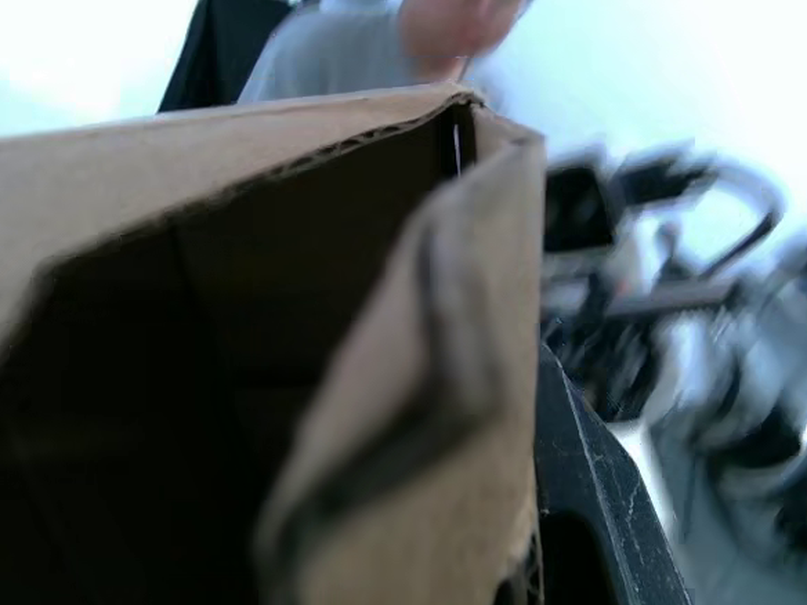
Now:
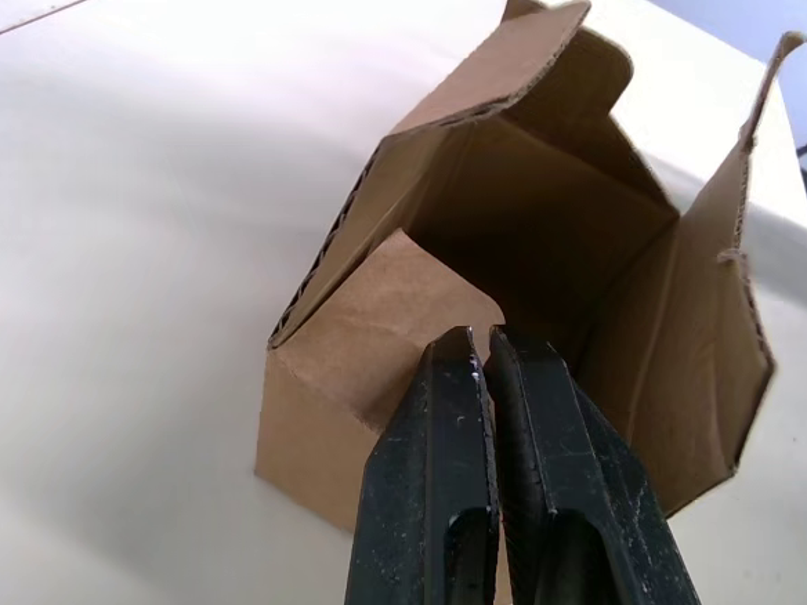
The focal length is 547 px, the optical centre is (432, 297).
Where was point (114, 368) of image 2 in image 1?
out of view
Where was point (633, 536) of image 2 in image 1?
on the gripper
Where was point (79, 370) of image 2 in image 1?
out of view
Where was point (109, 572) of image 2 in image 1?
out of view
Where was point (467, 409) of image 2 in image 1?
on the gripper
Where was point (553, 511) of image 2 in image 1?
on the gripper
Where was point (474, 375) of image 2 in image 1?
on the gripper
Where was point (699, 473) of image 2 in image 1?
on the gripper
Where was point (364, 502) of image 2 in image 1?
on the gripper
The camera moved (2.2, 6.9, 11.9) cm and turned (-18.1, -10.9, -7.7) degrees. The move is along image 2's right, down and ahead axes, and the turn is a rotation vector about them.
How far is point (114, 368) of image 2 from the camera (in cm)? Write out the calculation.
In image 1: out of view, so can't triangulate
Depth ≈ 14.3 cm
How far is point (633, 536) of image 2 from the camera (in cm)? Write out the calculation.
In image 1: it moves with the camera, so can't triangulate
Depth ≈ 5.6 cm
